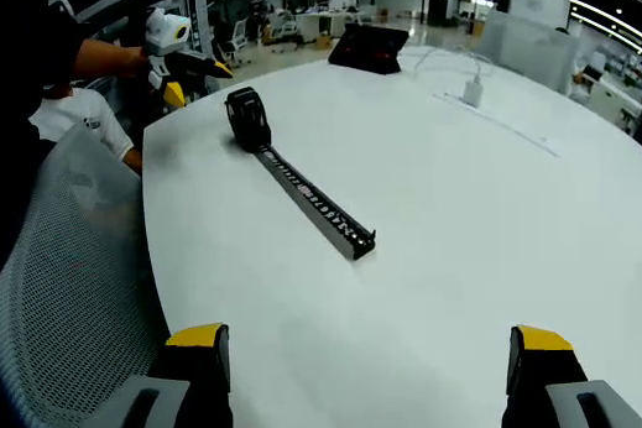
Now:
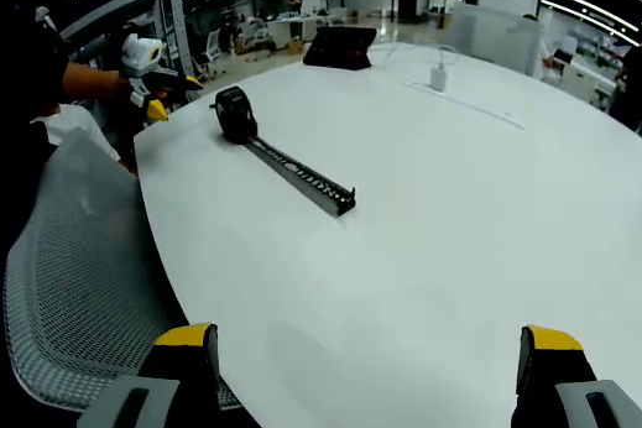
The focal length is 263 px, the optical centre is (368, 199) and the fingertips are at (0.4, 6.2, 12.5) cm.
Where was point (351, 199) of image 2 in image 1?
[370, 241]
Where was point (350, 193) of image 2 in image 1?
[370, 235]
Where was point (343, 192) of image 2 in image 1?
[362, 232]
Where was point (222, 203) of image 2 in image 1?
[224, 224]
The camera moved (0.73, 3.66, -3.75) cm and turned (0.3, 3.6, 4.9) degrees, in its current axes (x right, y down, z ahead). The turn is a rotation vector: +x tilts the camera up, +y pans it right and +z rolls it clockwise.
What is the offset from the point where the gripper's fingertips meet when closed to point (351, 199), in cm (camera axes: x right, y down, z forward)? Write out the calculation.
Same point in image 1: (370, 241)
Lens distortion: small
With the camera's turn undone = (370, 241) rotated by (-0.3, -3.6, -4.9) degrees = (357, 243)
Disparity in y = 243 - 199 = 44 px
Pixels from centre = 243 - 199 = 44 px
Depth = (focal length * move down - pixels from centre * move ahead) / disparity = (263 * 3.66 - 44 * (-3.75)) / 44 = (962.58 - (-165)) / 44 = 1127.58 / 44 = 25.6 cm
Right of the camera = (x - centre x) * depth / focal length = (351 - 368) * 25.6 / 263 = -1.7 cm
Down from the camera = (y - centre y) * depth / focal length = (199 - 199) * 25.6 / 263 = 0.0 cm
From the fingertips = (right, down, depth) - fingertips = (-1.7, 0.0, 25.6) - (0.4, 6.2, 12.5) = (-2.1, -6.2, 13.1) cm
Would closing now pinch that exact spot? no
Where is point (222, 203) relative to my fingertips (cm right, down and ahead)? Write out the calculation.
Same point in image 1: (224, 224)
Lens distortion: too large to triangulate
Depth: about 27.9 cm
Right of the camera: about -17.5 cm
Down from the camera: about 0.4 cm
From the fingertips = (right, down, depth) - fingertips = (-17.5, 0.4, 27.9) - (0.4, 6.2, 12.5) = (-17.9, -5.8, 15.4) cm
Would closing now pinch that exact spot? no
